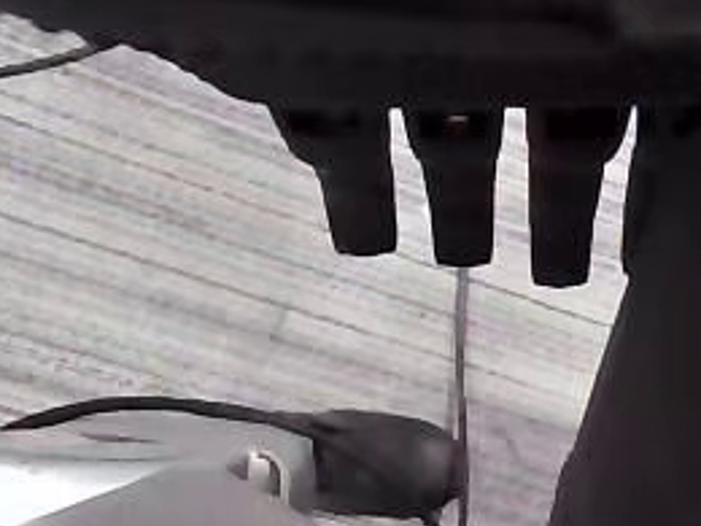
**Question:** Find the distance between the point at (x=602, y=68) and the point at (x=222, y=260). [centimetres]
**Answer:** 56.0 centimetres.

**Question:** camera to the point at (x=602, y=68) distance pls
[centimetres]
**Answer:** 7.9 centimetres.

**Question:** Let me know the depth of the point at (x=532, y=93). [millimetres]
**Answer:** 82 millimetres.

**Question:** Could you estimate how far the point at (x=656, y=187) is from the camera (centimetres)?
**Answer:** 10.1 centimetres.

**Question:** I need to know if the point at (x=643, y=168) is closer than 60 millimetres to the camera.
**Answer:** No.

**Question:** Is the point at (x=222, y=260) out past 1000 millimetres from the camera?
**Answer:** No.

